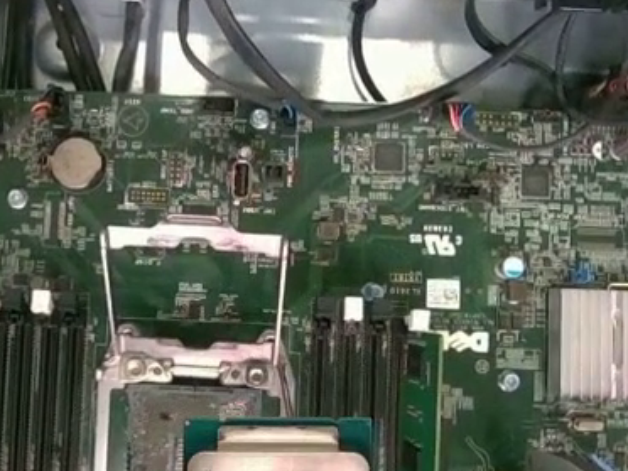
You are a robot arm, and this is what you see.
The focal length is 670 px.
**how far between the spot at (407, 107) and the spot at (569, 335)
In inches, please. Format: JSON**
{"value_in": 4.1}

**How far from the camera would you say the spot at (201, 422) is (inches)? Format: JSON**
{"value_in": 6.2}

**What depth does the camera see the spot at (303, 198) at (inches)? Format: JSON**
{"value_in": 10.4}

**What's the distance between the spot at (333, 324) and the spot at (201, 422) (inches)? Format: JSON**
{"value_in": 4.0}

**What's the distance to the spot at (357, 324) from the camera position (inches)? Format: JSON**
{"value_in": 9.9}

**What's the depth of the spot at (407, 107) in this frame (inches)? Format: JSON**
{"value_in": 10.4}

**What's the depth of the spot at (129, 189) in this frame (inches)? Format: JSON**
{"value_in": 10.2}

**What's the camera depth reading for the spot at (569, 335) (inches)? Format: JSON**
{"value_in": 10.2}

